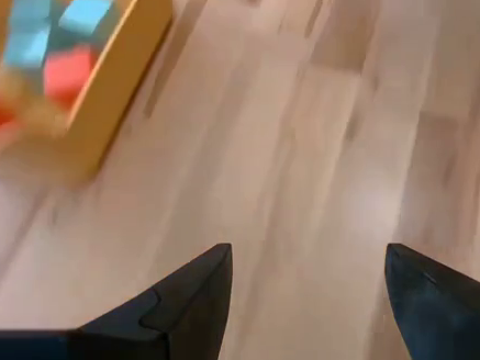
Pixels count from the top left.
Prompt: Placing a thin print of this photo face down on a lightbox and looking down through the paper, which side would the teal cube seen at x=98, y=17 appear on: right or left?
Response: Right.

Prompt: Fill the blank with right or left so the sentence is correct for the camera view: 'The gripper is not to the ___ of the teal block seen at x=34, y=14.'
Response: Left.

